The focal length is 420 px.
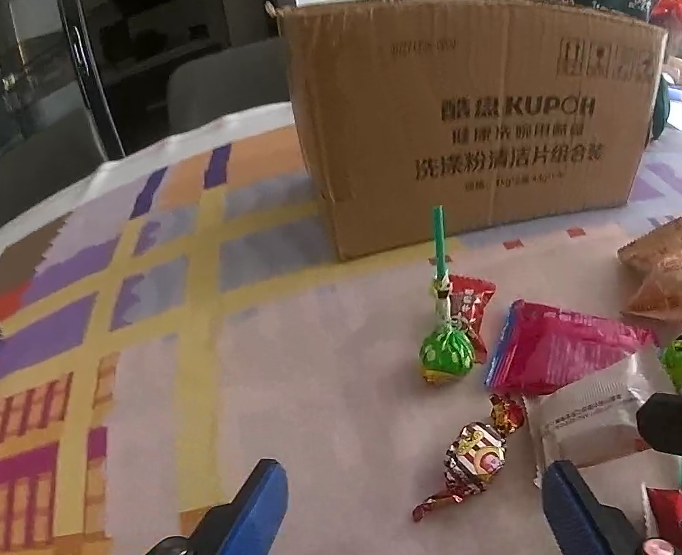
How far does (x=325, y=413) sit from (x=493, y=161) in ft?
0.560

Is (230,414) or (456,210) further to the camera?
(456,210)

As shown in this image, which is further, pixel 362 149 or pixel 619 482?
pixel 362 149

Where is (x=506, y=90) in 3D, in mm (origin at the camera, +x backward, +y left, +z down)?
(-202, -85, -107)

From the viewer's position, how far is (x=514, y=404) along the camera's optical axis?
155 mm

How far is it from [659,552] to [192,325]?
251 mm

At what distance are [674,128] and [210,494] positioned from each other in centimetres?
65.3

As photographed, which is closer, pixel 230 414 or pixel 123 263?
pixel 230 414

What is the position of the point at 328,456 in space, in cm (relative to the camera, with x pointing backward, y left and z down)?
(-16.3, 0.7, 7.4)

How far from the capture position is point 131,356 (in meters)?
0.237

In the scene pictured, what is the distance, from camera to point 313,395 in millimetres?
190

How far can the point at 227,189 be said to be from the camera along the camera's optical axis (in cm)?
39.3

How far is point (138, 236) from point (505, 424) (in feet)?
1.149

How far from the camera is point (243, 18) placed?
1310 mm

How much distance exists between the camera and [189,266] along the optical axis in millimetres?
299

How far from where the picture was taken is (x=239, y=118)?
0.607 m

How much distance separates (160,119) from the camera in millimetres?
2994

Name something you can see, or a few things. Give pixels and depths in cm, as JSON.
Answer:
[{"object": "foil-wrapped candy", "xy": [476, 451], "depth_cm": 13.6}]
